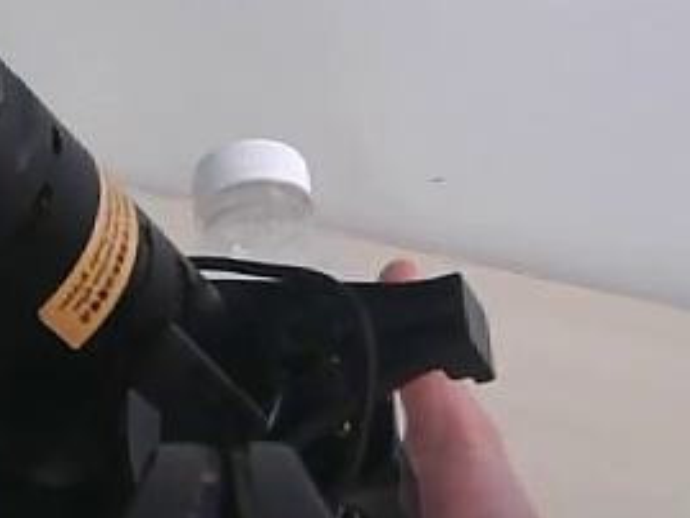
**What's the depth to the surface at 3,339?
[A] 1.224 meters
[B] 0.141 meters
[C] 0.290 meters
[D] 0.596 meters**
C

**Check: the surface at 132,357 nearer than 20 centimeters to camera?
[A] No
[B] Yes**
A

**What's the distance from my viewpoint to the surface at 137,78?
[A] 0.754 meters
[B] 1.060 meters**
A

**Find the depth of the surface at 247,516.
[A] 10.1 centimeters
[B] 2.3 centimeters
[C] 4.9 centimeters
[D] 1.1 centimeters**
A

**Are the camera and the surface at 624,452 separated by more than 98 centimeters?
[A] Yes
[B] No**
B

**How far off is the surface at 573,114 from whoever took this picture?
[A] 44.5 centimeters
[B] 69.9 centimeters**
B

